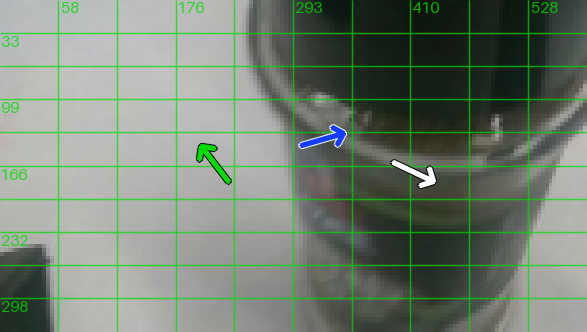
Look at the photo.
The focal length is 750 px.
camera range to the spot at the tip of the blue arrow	83 millimetres
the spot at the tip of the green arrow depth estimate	177 millimetres
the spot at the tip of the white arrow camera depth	84 millimetres
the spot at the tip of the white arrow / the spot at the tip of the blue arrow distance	11 millimetres
